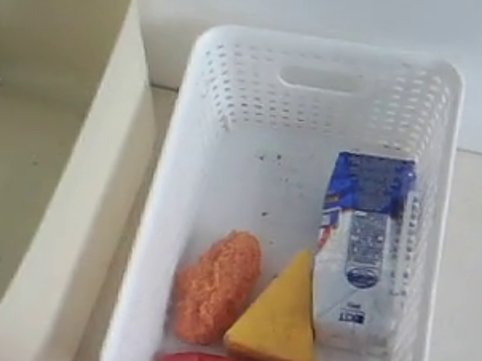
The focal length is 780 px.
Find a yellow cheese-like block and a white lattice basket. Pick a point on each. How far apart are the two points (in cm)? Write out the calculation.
Yellow cheese-like block: at (273, 333), depth ≈ 42.1 cm
White lattice basket: at (270, 104), depth ≈ 48.6 cm
Difference in the image plane ≈ 13.2 cm
Depth difference = 48.6 − 42.1 = 6.5 cm
Total distance = √(difference in the image plane² + depth difference²) = √(13.2² + 6.5²) = 14.7 cm
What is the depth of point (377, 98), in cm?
45.2
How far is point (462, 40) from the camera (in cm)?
40.1
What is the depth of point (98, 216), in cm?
42.0
